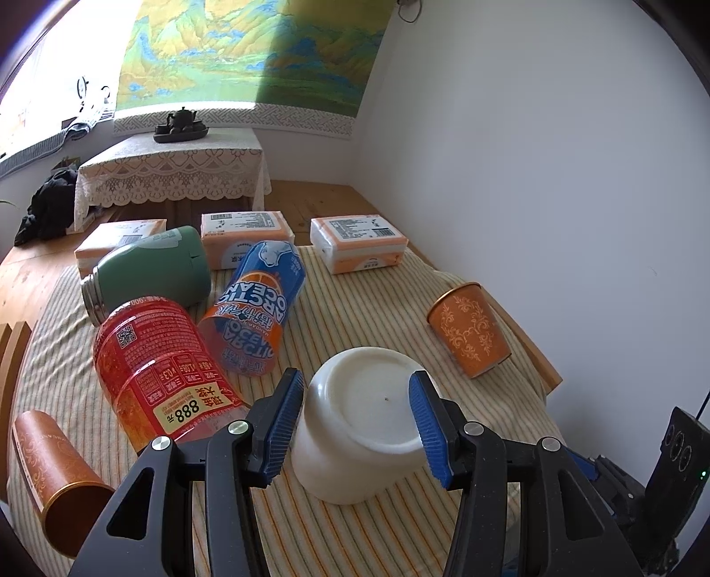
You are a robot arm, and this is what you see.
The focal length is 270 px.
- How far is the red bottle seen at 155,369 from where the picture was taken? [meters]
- 0.106 m.
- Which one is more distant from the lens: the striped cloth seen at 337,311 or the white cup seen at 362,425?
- The striped cloth.
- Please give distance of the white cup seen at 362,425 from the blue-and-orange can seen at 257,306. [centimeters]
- 12.2 cm.
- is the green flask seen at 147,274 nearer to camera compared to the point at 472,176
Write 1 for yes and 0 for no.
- 1
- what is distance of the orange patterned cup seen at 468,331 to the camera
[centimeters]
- 25.2 cm.
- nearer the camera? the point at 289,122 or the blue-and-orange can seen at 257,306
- The blue-and-orange can seen at 257,306.
